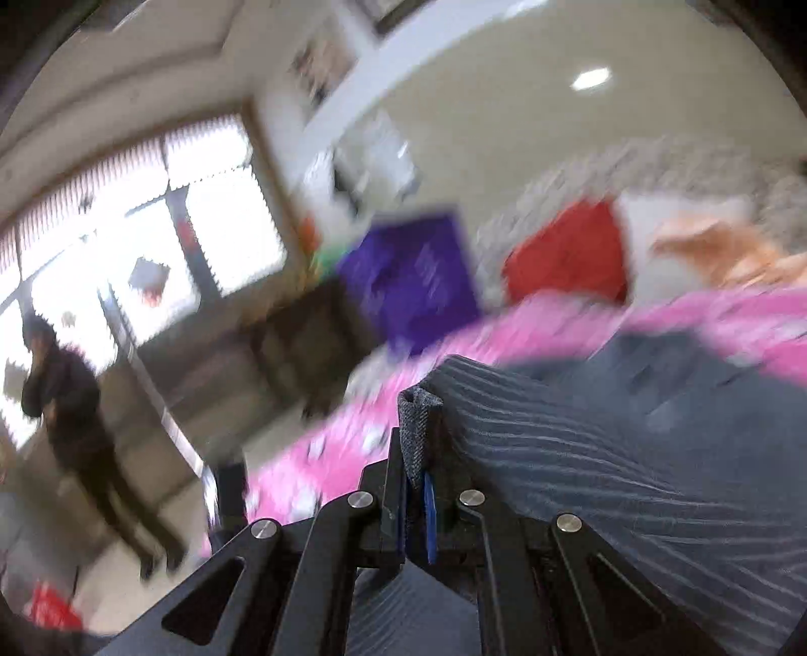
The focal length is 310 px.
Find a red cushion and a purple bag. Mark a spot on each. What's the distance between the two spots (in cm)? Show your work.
Red cushion: pixel (575, 254), depth: about 69.1 cm
Purple bag: pixel (407, 276), depth: about 71.1 cm
Offset across the image: about 44.2 cm
Depth offset = 71.1 - 69.1 = 2.0 cm
Total distance = sqrt(offset across the image^2 + depth offset^2) = sqrt(44.2^2 + 2.0^2) = 44.2 cm
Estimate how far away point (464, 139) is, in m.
1.106
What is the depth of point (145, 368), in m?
1.610
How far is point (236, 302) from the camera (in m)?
2.083
